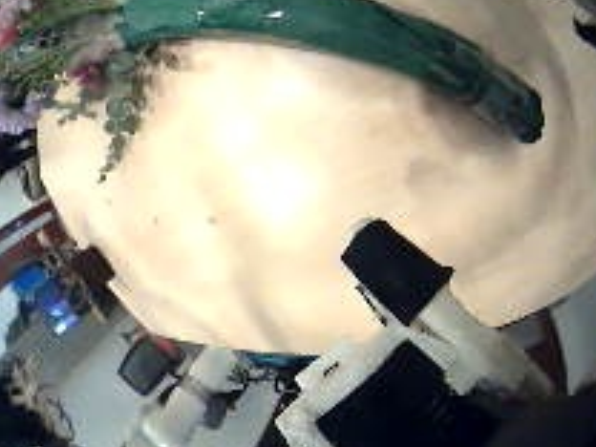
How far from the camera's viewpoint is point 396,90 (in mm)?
112

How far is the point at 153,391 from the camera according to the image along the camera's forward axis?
150.7 cm

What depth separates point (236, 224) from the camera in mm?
210

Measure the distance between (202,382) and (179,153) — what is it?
53.0cm

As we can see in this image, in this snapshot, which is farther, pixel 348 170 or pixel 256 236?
pixel 256 236

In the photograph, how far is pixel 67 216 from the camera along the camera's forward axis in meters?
0.455

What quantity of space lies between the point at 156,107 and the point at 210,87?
2.88 inches

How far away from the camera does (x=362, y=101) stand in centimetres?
12.2

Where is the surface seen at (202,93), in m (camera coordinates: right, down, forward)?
(-0.076, -0.107, 0.146)

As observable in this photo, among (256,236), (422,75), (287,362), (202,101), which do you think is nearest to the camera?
(422,75)

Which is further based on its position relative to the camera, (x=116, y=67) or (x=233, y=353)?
(x=233, y=353)

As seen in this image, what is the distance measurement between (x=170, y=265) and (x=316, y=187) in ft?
0.905

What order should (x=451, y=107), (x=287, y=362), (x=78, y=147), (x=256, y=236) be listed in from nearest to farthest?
(x=451, y=107) → (x=256, y=236) → (x=78, y=147) → (x=287, y=362)

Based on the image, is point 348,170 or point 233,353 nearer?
point 348,170

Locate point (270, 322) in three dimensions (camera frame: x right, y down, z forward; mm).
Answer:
(-35, 138, 287)

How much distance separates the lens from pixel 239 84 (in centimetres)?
13.6

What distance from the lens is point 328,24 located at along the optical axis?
0.073 m

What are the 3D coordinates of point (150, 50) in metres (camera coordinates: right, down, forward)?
(-0.132, -0.162, 0.132)

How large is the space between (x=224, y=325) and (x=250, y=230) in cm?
23.5

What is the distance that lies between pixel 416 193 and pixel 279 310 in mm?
208

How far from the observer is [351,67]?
113 millimetres

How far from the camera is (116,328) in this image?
1.919 metres

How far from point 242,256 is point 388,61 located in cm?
21.5
